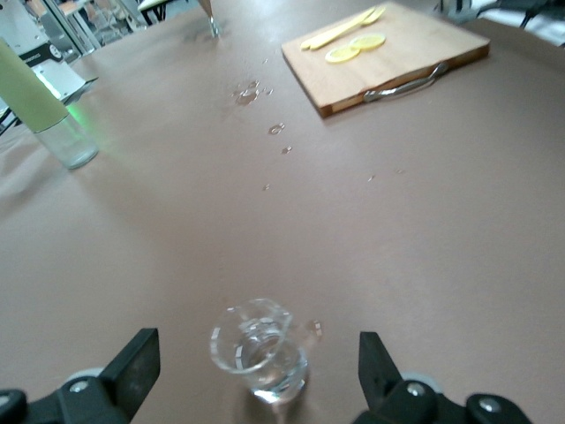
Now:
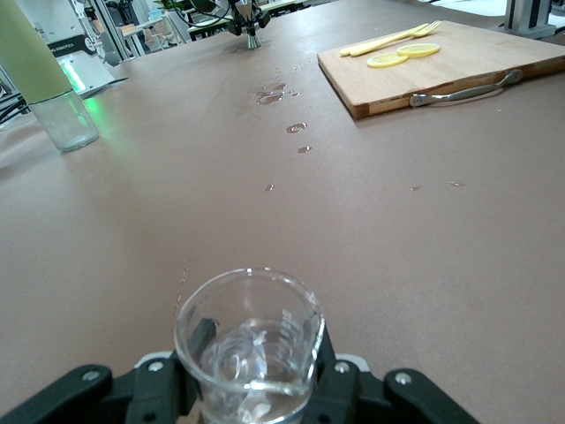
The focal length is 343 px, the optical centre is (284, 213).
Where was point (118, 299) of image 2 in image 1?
[178, 287]
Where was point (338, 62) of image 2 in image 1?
[301, 57]
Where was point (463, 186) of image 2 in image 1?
[403, 173]
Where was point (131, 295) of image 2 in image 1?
[187, 283]
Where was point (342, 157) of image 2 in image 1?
[316, 155]
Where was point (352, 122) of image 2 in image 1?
[320, 120]
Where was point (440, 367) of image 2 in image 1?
[390, 295]
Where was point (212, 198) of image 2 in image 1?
[223, 201]
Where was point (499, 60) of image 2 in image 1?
[430, 53]
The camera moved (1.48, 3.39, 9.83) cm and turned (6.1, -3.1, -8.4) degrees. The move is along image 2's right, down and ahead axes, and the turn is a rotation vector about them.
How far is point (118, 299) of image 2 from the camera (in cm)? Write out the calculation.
In image 1: (178, 287)
Lens distortion: small
Corrected for the turn = (178, 287) rotated by (-6.1, 3.1, 8.4) degrees = (183, 309)
Parallax in x = 183 − 118 = 65 px
Pixels from centre = 183 − 284 = -101 px
Depth = (focal length × move right − pixels from centre × move ahead) / parallax = (343 × 1.48 − (-101) × 9.83) / 65 = (507.64 − (-992.83)) / 65 = 1500.47 / 65 = 23.1 cm
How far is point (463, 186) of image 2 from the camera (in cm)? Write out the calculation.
In image 1: (403, 173)
Lens distortion: small
Corrected for the turn = (403, 173) rotated by (-6.1, 3.1, 8.4) degrees = (426, 229)
Parallax in y = 229 − 186 = 43 px
Pixels from centre = 229 − 213 = 16 px
Depth = (focal length × move down − pixels from centre × move ahead) / parallax = (343 × 3.39 − 16 × 9.83) / 43 = (1162.77 − 157.28) / 43 = 1005.49 / 43 = 23.4 cm
